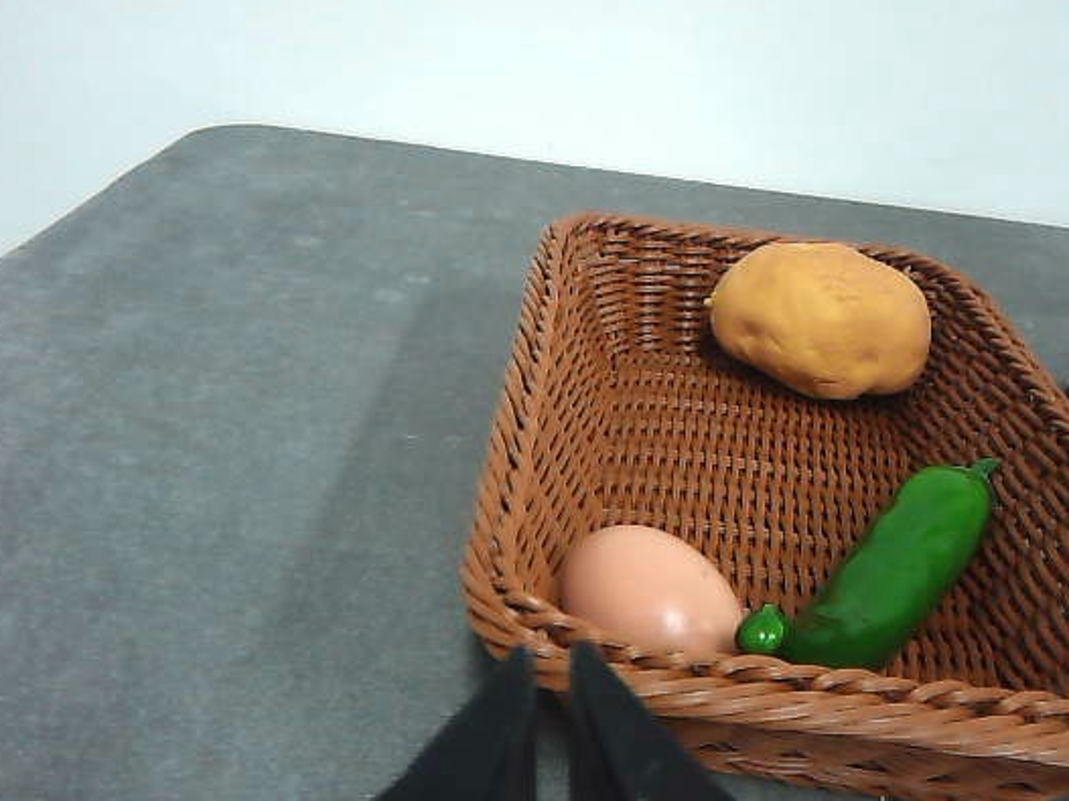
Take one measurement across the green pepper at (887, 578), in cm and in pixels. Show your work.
Real size: about 3.0 cm
Edges: (857, 543), (922, 619)
Apparent size = sqrt((922 - 857)^2 + (619 - 543)^2) = 100 px
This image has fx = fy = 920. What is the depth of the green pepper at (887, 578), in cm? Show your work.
Depth = focal length * real size / apparent size = 920 * 3.0 / 100 = 27.6 cm
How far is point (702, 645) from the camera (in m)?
0.233
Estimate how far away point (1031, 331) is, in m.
0.537
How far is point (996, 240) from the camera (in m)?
0.674
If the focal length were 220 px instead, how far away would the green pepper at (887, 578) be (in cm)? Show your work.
Depth = focal length * real size / apparent size = 220 * 3.0 / 100 = 6.6 cm
